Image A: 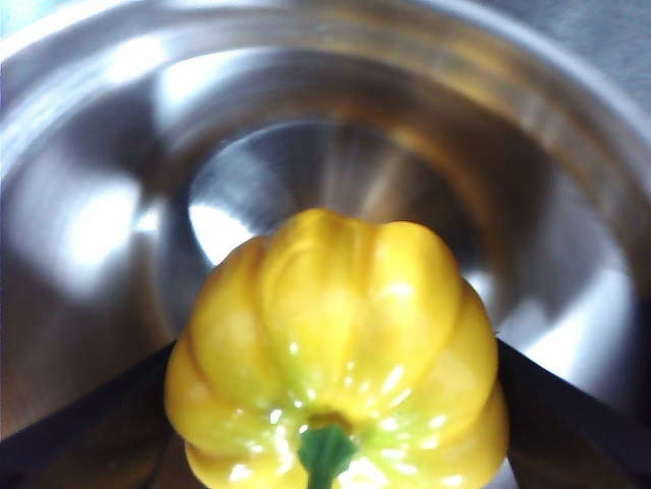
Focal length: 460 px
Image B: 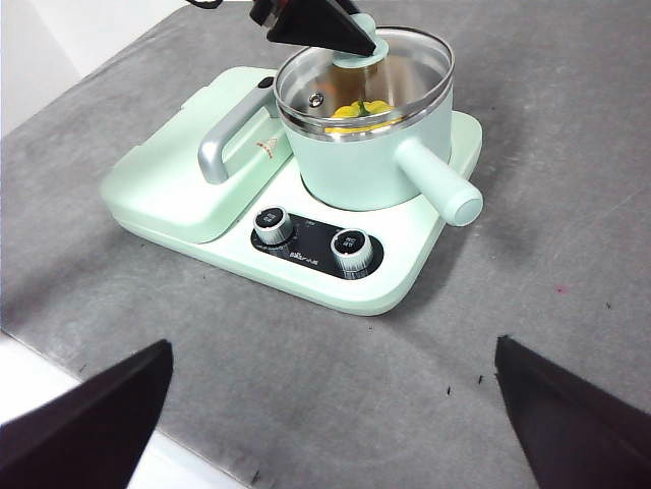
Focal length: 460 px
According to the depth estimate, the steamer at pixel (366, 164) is 380 mm from the camera.
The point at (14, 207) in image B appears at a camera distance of 670 mm.
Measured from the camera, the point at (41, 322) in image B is 504 mm away.
